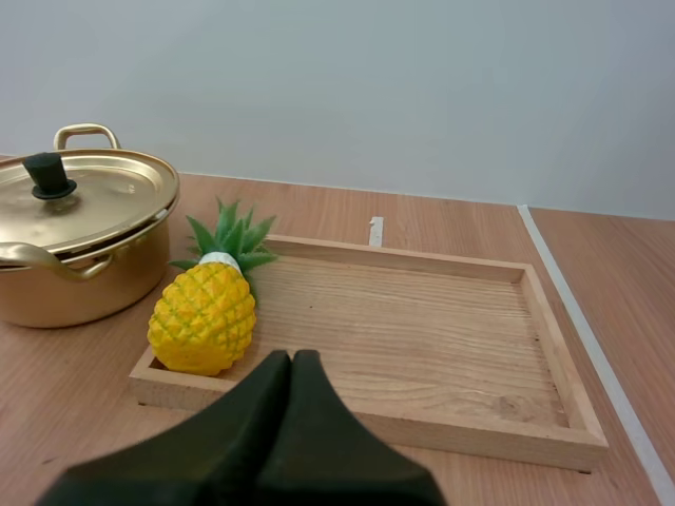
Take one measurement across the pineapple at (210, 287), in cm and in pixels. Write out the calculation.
Physical span ≈ 4.7 cm
Opposite edges: (178, 276), (254, 304)
Apparent span = √((254 − 178)² + (304 − 276)²) = 81 px
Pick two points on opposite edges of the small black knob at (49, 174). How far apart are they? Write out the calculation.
Physical span ≈ 3.1 cm
Opposite edges: (43, 153), (57, 197)
Apparent span = √((57 − 43)² + (197 − 153)²) = 46 px
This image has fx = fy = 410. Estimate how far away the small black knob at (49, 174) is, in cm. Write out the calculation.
Distance = focal length × physical span / apparent span = 410 × 3.1 / 46 = 27.6 cm
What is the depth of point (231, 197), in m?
0.456
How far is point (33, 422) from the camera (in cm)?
23.0
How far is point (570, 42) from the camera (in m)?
0.371
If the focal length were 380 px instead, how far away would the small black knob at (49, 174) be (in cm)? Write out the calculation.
Distance = focal length × physical span / apparent span = 380 × 3.1 / 46 = 25.6 cm
